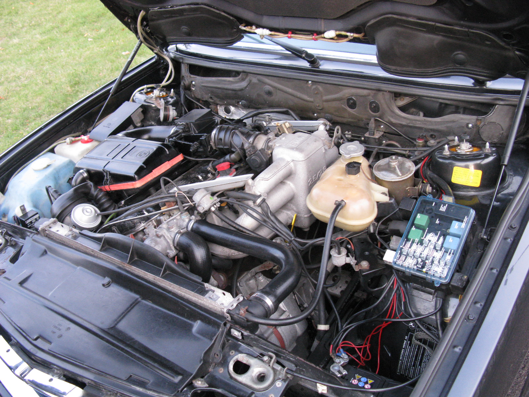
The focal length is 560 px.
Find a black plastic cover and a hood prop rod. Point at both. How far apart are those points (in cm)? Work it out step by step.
Black plastic cover: at (124, 160), depth ~ 191.0 cm
Hood prop rod: at (118, 80), depth ~ 240.5 cm
Offset in the image plane ~ 40.3 cm
Depth offset = 240.5 - 191.0 = 49.5 cm
Straight-line distance = sqrt(offset in the image plane**2 + depth offset**2) = sqrt(40.3**2 + 49.5**2) = 63.8 cm
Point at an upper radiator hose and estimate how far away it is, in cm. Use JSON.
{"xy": [261, 252], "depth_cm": 159.3}
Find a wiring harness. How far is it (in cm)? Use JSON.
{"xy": [305, 36], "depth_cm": 175.8}
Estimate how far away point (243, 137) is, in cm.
185.0
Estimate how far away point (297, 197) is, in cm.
179.3
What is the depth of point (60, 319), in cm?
153.8
